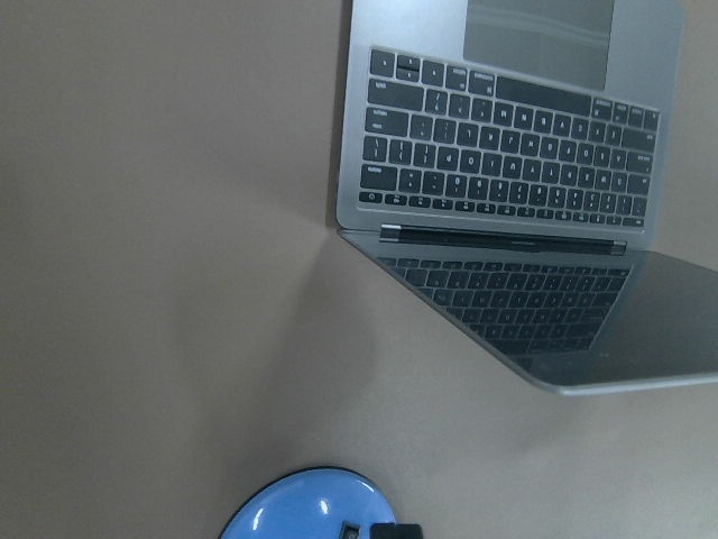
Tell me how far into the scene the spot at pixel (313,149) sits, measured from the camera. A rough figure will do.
0.34 m
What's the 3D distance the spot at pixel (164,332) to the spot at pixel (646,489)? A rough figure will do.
0.50 m
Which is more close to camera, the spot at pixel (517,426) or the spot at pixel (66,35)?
the spot at pixel (66,35)
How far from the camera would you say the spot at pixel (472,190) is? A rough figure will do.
0.38 m
